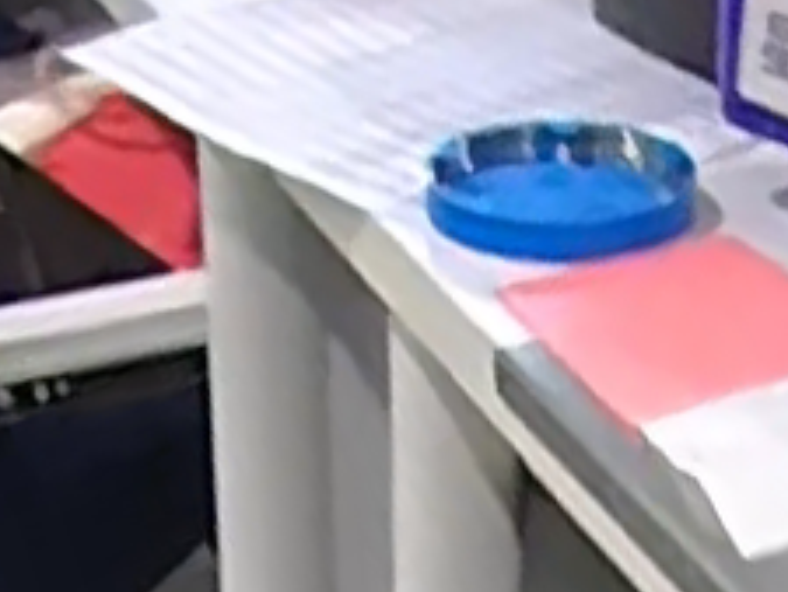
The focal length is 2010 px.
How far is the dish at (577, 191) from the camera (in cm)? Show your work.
Edge pixels: (426, 191), (696, 191)
Actual size: about 7.9 cm
Size in the image = 696 - 426 = 270 px
Depth = focal length * actual size / size in the image = 2010 * 7.9 / 270 = 58.8 cm
